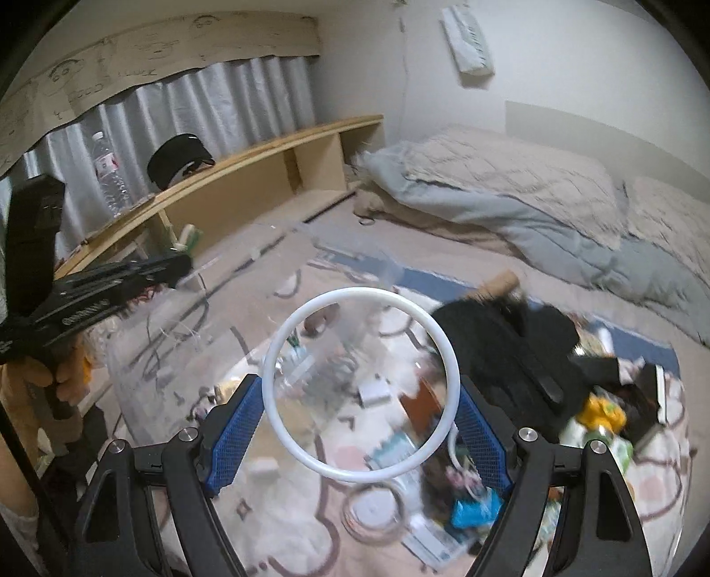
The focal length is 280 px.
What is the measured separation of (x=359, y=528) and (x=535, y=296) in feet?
1.786

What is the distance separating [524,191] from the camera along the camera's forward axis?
57.1cm

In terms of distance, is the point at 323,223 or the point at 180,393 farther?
the point at 323,223

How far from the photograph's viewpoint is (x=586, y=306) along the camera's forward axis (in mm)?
450

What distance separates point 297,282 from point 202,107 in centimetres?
73.0

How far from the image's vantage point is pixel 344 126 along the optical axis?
2.924 feet

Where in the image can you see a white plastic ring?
[275,355]

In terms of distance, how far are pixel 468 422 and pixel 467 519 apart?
0.204 meters

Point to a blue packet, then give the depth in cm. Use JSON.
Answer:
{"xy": [472, 507], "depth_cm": 18.7}

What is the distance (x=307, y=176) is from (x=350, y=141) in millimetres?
323

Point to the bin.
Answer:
(132, 382)

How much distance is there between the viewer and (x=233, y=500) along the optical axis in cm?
26.5

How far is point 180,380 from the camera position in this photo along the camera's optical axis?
428 mm

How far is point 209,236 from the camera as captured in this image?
0.846 m

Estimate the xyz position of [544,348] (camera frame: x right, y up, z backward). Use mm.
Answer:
(241, -73, -286)

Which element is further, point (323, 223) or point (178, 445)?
point (323, 223)

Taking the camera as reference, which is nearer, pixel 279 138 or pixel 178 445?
pixel 178 445

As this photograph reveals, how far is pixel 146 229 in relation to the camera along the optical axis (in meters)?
0.520

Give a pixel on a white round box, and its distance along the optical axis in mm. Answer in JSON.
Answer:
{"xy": [373, 512], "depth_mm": 241}

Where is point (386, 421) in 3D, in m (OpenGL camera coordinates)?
(0.040, -0.168, -0.321)

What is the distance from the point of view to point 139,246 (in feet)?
1.675
